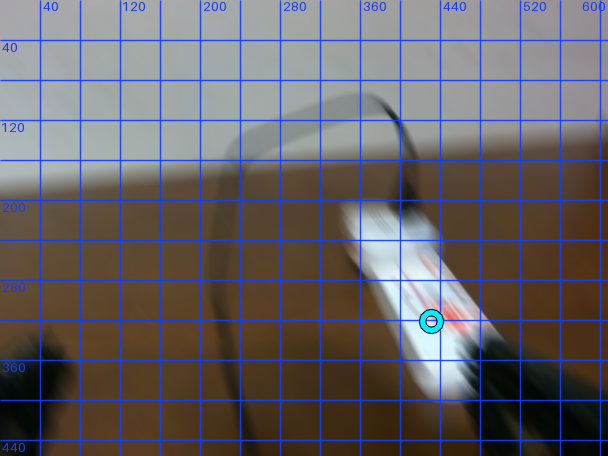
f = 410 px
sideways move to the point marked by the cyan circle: right 121 mm
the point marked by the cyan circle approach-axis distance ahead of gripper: 162 mm
